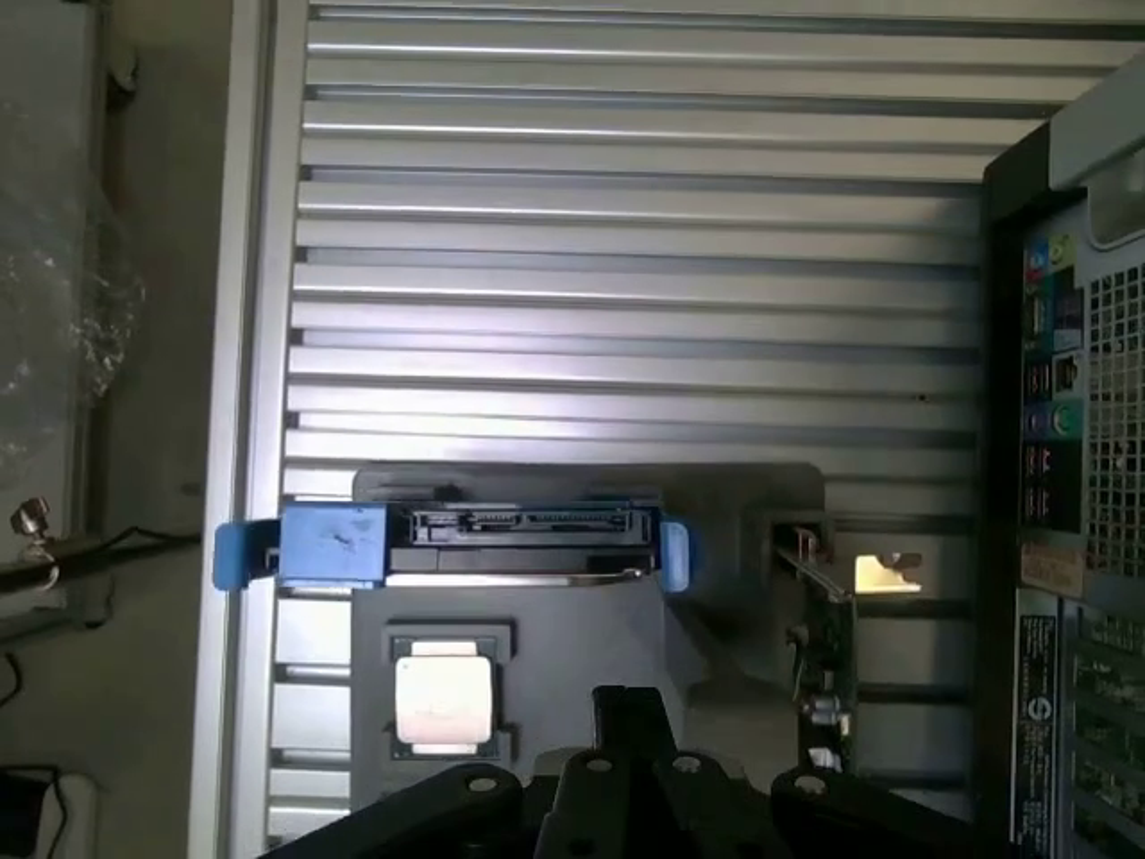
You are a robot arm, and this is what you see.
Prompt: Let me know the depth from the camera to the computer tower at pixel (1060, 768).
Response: around 29.6 cm

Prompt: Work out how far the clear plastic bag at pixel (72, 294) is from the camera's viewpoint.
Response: around 106.5 cm

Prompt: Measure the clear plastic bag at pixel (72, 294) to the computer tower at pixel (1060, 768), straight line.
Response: around 128.9 cm

